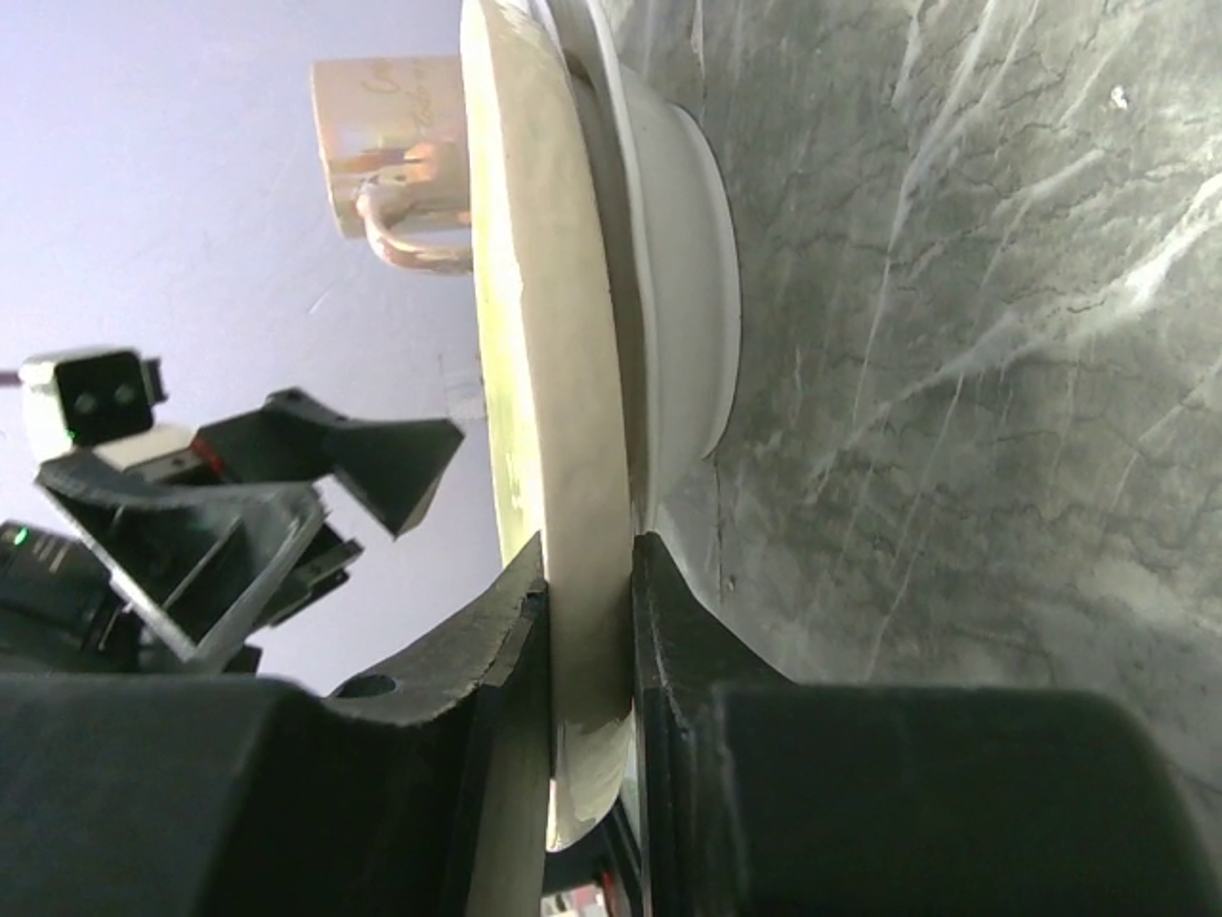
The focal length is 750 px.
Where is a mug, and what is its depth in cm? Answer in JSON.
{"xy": [388, 113], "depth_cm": 35.1}
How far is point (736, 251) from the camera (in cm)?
19.8
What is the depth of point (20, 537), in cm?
34.4
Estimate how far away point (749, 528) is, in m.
0.218
